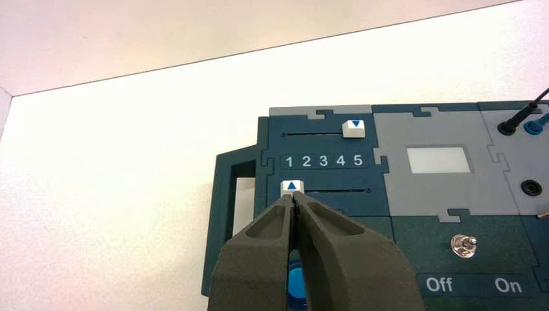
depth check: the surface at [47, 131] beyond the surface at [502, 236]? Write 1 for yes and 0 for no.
1

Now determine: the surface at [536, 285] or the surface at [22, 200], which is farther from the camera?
surface at [22, 200]

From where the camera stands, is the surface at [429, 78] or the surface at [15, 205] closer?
surface at [15, 205]

